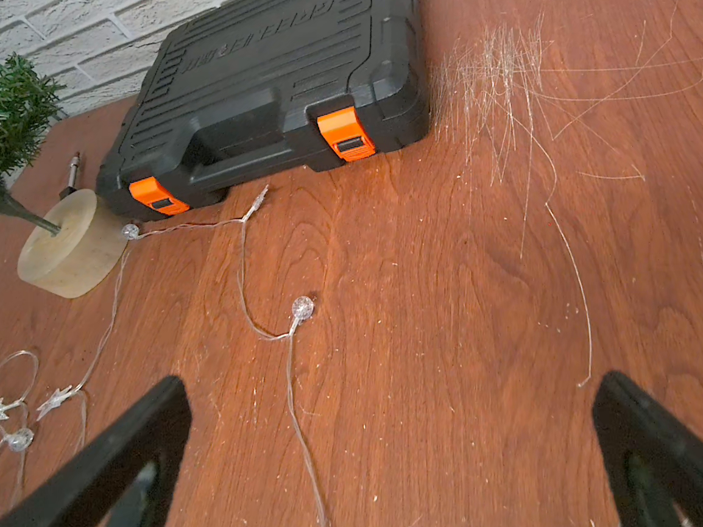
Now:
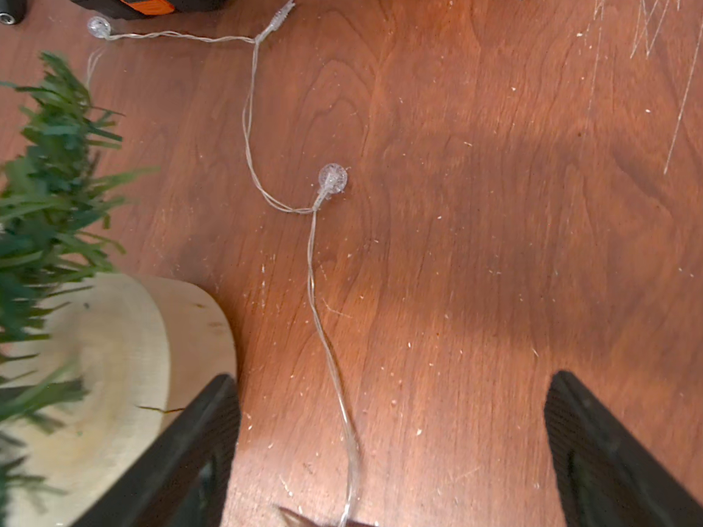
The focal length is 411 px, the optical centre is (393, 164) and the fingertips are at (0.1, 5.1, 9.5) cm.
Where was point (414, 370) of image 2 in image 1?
[369, 446]
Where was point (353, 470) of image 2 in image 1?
out of view
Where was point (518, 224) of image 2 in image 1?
[432, 315]
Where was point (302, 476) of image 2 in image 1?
out of view
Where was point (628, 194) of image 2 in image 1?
[500, 277]
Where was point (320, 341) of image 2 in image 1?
[298, 441]
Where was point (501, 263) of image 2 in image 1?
[423, 346]
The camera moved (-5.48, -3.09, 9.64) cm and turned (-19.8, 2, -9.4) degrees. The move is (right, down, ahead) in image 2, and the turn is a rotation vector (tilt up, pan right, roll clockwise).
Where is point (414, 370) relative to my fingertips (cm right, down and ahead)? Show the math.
Same point in image 1: (369, 446)
Lens distortion: small
Corrected for the turn = (369, 446) rotated by (19.8, -2, 9.4) degrees = (330, 265)
Shift in y = 265 - 370 = -105 px
Pixels from centre = 265 - 164 = 101 px
Depth = (focal length × move down - pixels from centre × move ahead) / shift = (411 × (-3.09) - 101 × 9.64) / (-105) = (-1269.99 - 973.64) / (-105) = -2243.63 / (-105) = 21.4 cm
Right of the camera ≈ 1.1 cm
Down from the camera ≈ 9.9 cm
Offset = (right, down, depth) - fingertips = (1.1, 9.9, 21.4) - (0.1, 5.1, 9.5) = (1.0, 4.8, 11.9) cm
Between the fingers? no
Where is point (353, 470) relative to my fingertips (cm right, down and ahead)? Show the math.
Same point in image 1: out of view, so can't triangulate
Estimated depth ≈ 19.8 cm
Right of the camera ≈ -1.9 cm
Down from the camera ≈ 13.8 cm
Offset = (right, down, depth) - fingertips = (-1.9, 13.8, 19.8) - (0.1, 5.1, 9.5) = (-2.0, 8.7, 10.3) cm
Between the fingers? no
